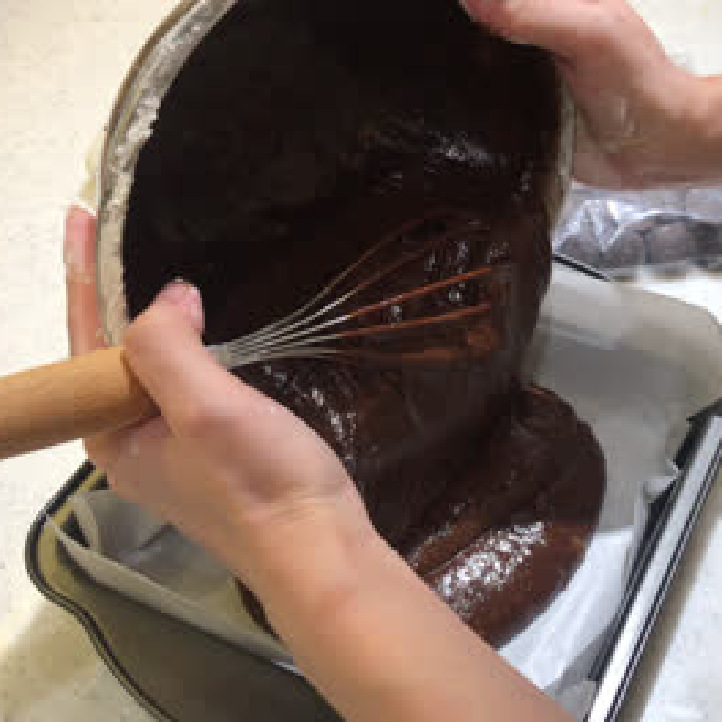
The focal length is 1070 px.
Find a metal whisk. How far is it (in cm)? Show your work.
Location: (345, 310)
Edges: (220, 362), (501, 266)
Size in the image = sqrt((501 - 220)**2 + (362 - 266)**2) = 297 px
Physical size ~ 11.5 cm
Distance = focal length * physical size / size in the image = 1070 * 11.5 / 297 = 41.4 cm
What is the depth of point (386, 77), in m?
0.40
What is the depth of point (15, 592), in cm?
44.3
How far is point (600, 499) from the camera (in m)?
0.47
